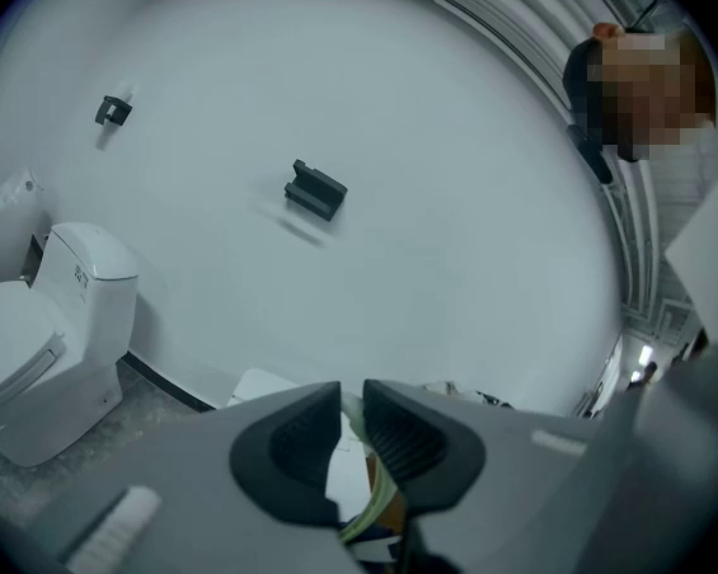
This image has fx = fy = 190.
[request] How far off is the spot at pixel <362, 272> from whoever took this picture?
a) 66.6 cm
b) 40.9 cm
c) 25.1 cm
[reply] a
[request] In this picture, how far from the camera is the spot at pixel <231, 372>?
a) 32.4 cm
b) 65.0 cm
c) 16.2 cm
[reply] b
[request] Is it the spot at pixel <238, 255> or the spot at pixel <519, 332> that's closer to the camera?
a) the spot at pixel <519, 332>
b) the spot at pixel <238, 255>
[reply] b
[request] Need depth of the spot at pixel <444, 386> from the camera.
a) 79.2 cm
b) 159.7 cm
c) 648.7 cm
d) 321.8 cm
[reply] a
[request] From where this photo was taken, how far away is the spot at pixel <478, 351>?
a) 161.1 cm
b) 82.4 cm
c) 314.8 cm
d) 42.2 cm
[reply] b
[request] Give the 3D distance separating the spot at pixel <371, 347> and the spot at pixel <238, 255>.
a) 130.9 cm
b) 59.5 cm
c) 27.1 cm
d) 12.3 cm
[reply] b
